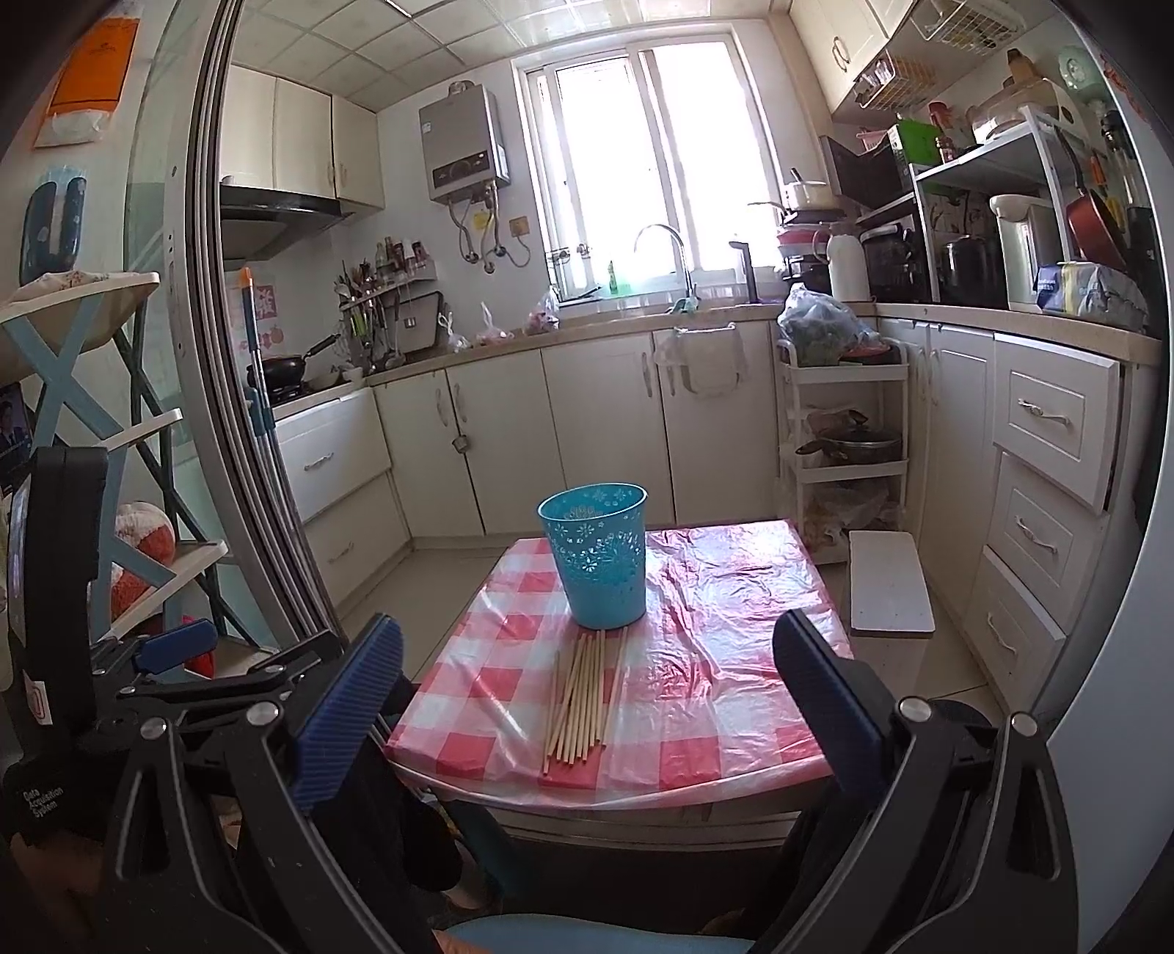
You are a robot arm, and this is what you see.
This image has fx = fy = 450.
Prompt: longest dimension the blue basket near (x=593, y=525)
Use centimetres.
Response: 19 centimetres

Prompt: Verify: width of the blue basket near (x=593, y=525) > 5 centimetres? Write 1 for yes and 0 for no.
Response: 1

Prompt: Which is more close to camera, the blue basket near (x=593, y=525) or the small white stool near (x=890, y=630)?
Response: the blue basket

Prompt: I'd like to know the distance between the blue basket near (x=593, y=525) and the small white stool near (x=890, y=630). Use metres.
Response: 0.57 metres

